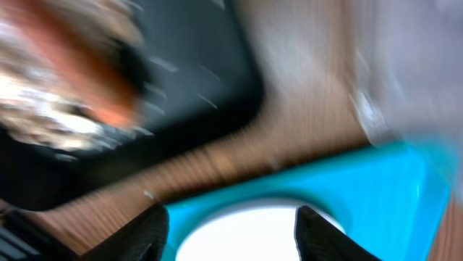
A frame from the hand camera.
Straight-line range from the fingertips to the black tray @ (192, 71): 0.095 meters.
